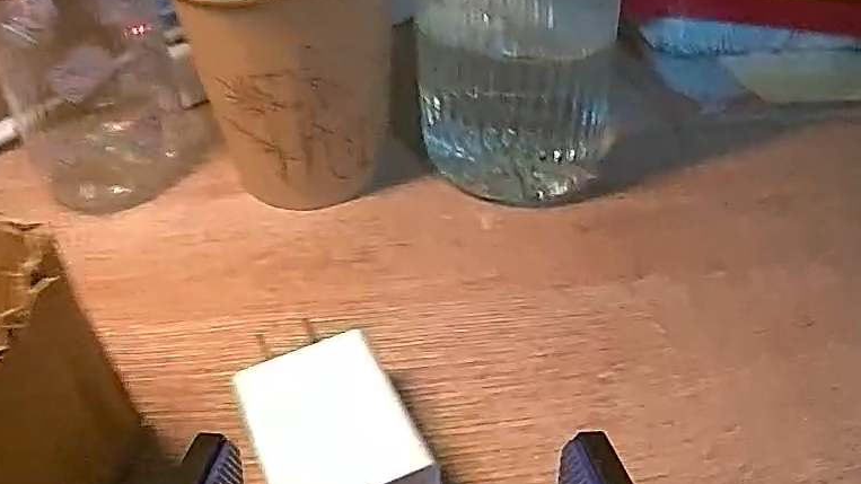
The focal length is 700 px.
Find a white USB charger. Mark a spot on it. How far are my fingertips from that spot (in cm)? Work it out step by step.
Where the fingertips would meet: pixel (404, 454), depth ~ 12.9 cm
White USB charger: pixel (336, 437), depth ~ 14.3 cm
Ahead = object depth - fingertip depth = 14.3 - 12.9 = 1.4 cm
Right of the fingertips ~ -1.4 cm
Down from the fingertips ~ 0.0 cm
Distance = sqrt(ahead**2 + right**2 + down**2) = sqrt(1.4**2 + (-1.4)**2 + 0.0**2) = 2.0 cm
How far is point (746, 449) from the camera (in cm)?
15.4
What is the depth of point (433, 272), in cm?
20.4
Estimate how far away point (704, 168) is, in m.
0.230
